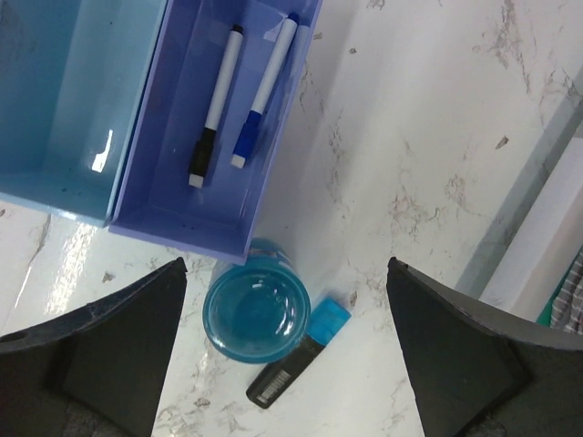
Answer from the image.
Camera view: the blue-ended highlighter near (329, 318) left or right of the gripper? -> right
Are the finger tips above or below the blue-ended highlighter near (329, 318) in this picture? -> above
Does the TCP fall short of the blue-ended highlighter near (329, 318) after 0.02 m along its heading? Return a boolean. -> true
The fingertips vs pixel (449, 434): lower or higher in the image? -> higher
